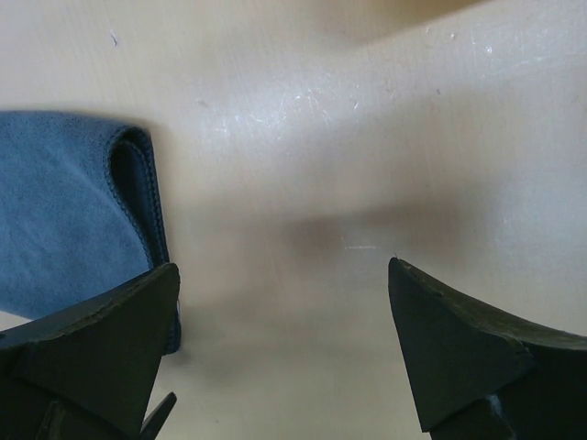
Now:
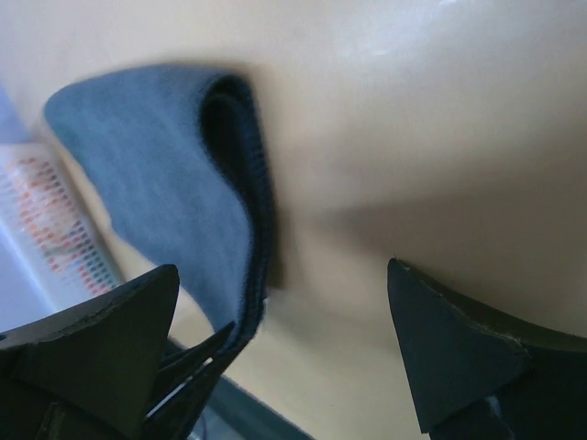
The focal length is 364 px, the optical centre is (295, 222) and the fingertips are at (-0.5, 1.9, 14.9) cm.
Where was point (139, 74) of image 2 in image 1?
[37, 117]
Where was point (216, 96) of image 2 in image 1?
[124, 144]
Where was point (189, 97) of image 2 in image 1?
[100, 141]
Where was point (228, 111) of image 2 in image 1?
[130, 158]
